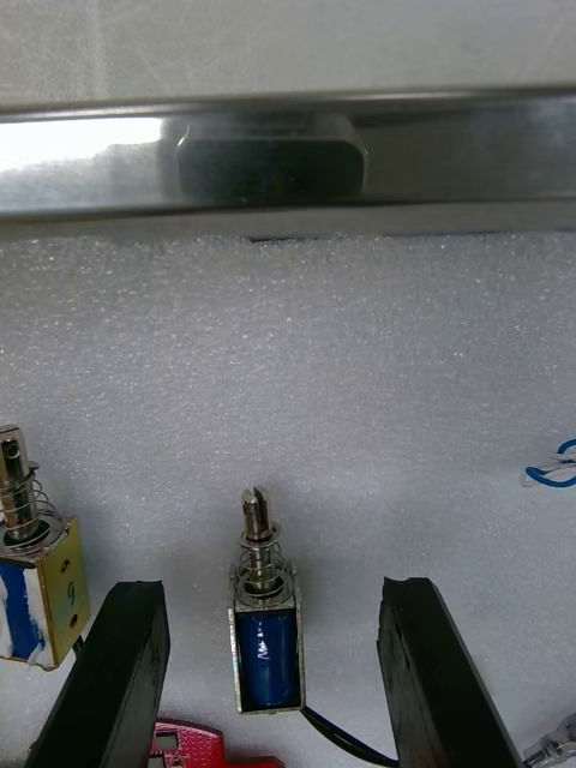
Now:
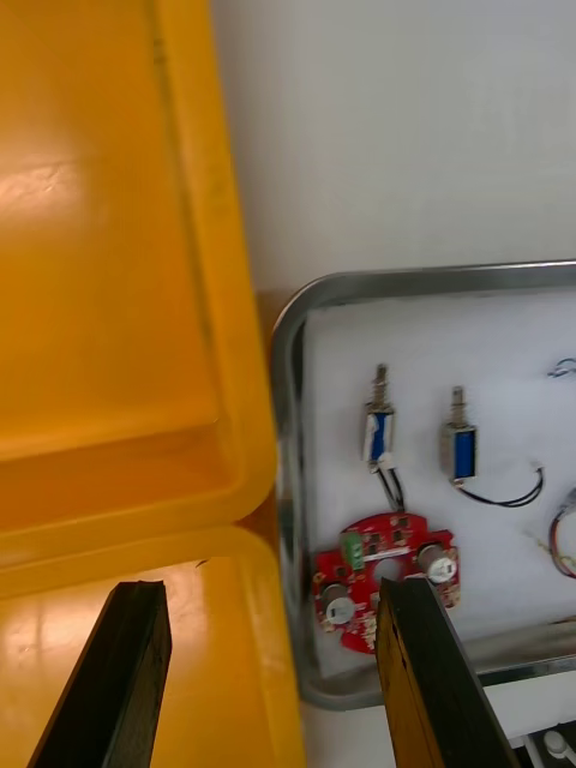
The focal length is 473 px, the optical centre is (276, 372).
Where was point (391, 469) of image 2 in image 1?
hidden
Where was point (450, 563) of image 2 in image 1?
out of view
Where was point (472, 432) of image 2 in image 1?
[290, 613]
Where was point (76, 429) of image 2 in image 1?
out of view
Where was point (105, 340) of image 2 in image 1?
out of view
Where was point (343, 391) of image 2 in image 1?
out of view
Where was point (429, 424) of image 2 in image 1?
[206, 562]
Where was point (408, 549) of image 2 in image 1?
out of view
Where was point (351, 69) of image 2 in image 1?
out of view
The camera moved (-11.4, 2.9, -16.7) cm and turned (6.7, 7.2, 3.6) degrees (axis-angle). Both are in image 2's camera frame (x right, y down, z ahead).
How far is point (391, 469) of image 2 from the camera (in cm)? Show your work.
In image 1: hidden, so can't triangulate
Depth ≈ 27.2 cm
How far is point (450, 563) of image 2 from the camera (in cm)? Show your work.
In image 1: out of view, so can't triangulate
Depth ≈ 27.1 cm
